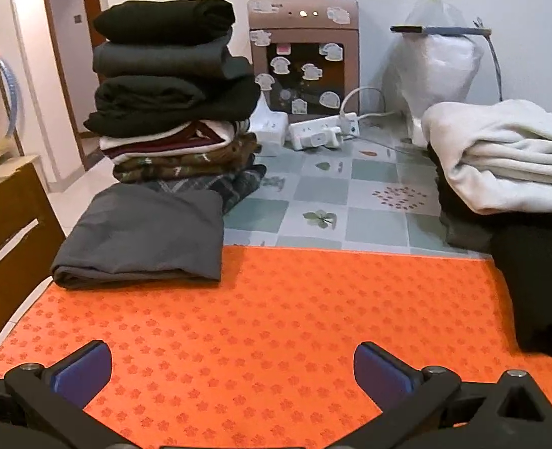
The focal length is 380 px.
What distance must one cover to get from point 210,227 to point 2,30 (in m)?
2.65

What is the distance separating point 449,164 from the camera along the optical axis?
0.47 metres

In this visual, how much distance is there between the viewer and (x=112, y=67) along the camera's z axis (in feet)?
1.61

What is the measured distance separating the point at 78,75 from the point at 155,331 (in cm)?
355.1

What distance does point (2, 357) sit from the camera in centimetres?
34.6

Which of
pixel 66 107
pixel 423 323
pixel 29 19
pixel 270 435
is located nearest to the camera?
pixel 270 435

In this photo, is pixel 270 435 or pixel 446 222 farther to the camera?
pixel 446 222

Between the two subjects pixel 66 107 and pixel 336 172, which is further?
pixel 66 107

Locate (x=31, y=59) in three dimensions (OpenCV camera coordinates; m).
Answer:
(-1.657, -1.205, 2.033)

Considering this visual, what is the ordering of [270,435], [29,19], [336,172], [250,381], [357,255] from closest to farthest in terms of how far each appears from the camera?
1. [270,435]
2. [250,381]
3. [357,255]
4. [336,172]
5. [29,19]

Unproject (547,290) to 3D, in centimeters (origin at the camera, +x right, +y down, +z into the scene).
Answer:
(31.4, 6.6, 34.1)

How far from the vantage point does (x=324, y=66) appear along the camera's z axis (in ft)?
2.81

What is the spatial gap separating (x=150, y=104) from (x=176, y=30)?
12.0cm

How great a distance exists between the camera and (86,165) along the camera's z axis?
111.18 inches

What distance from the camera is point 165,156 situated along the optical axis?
1.813ft

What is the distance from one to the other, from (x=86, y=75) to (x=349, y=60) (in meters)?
3.23

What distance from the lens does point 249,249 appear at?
0.52 metres

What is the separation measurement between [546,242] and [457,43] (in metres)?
0.44

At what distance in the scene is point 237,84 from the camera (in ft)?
1.82

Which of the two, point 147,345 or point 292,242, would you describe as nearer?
point 147,345

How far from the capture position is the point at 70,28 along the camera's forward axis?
2.81 meters

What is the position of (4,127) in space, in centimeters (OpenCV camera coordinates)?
(-204.7, -80.3, 226.7)

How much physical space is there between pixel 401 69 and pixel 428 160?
10.43 inches
